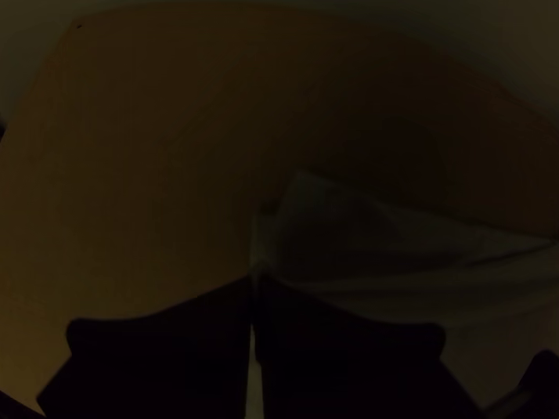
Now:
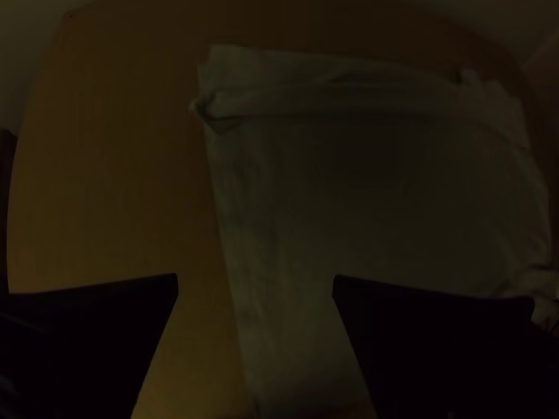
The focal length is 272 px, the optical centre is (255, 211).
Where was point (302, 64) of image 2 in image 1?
[443, 257]
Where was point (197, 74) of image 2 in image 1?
[254, 237]
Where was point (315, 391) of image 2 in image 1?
out of view
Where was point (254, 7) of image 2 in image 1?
[371, 78]
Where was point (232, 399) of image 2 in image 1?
out of view
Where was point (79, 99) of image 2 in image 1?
[43, 215]
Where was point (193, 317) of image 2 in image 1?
out of view
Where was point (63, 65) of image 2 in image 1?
[38, 121]
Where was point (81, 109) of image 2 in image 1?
[44, 240]
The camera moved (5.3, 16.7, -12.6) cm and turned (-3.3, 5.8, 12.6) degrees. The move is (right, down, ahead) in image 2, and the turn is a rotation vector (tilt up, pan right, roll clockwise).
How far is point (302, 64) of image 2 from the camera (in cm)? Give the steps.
Same point in image 1: (443, 257)
Lens distortion: too large to triangulate
Estimated depth ≈ 28.0 cm
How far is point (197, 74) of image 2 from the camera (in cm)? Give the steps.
Same point in image 1: (254, 237)
Lens distortion: too large to triangulate
Estimated depth ≈ 28.1 cm
